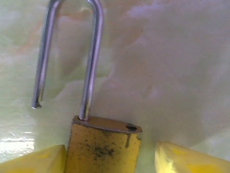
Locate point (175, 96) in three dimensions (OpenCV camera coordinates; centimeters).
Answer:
(2.7, 0.4, 9.1)

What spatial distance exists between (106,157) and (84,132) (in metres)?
0.01

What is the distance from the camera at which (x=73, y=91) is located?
0.293 feet

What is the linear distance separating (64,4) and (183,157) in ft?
0.25

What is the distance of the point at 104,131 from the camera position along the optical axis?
0.270 ft

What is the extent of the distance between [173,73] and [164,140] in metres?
0.03

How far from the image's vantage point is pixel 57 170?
0.269 feet

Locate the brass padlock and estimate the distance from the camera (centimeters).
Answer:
(102, 156), 8.4 centimeters

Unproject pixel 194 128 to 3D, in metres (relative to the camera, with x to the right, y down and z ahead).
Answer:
(0.037, 0.020, 0.095)

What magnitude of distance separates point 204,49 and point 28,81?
79 millimetres

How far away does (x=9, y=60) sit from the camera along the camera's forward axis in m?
0.09

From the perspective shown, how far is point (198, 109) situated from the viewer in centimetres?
9.3

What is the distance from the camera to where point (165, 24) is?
0.276ft

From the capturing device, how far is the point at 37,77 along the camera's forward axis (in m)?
0.09

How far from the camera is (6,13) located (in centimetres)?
8.1
